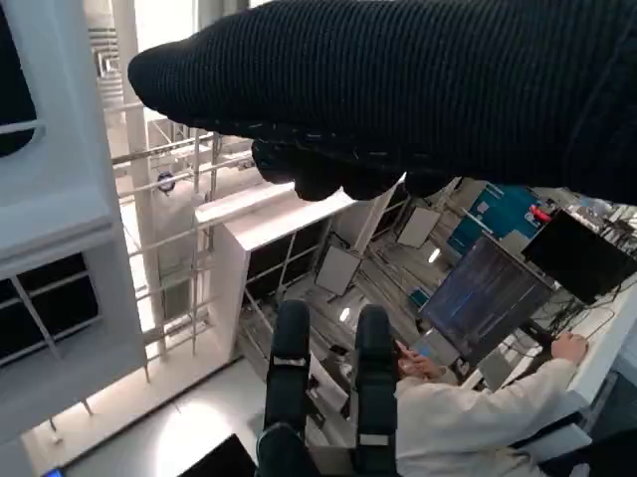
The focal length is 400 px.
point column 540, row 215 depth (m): 1.82
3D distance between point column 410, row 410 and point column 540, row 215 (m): 1.16
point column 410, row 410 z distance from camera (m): 1.18
